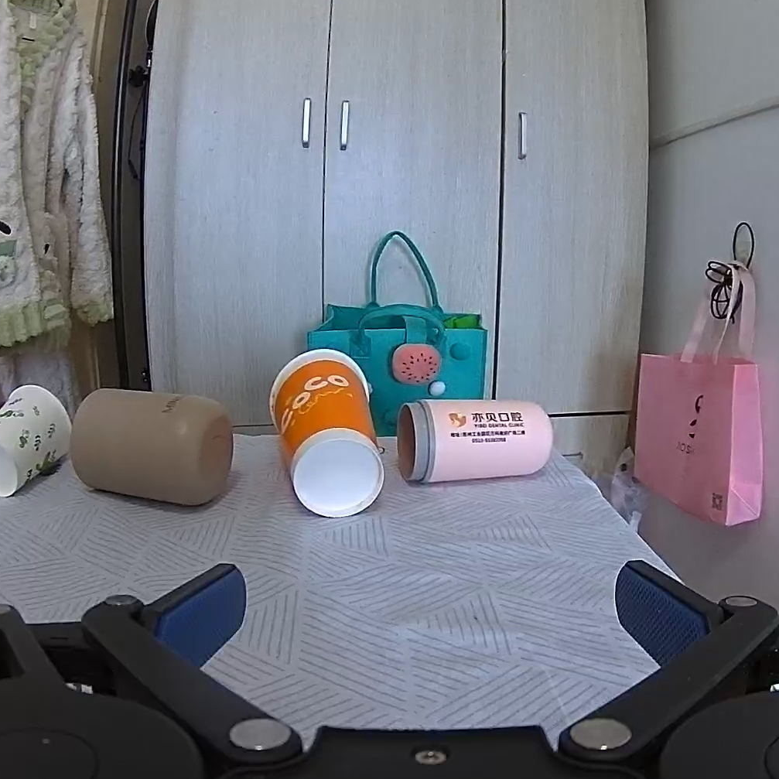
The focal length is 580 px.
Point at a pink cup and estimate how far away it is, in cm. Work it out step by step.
Pixel: (476, 441)
Endpoints: (398, 442), (552, 442)
Span in the image = 552 - 398 = 154 px
True span ≈ 12.2 cm
Distance = focal length · true span / span in the image = 580 · 12.2 / 154 = 45.9 cm
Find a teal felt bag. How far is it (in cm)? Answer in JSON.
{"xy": [399, 356], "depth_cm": 91.9}
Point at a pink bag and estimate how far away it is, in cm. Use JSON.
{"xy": [701, 433], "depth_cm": 91.1}
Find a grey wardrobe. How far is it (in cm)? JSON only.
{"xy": [399, 155], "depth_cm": 102.4}
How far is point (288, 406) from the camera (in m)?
0.420
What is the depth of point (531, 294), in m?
1.172
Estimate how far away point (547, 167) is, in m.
1.087
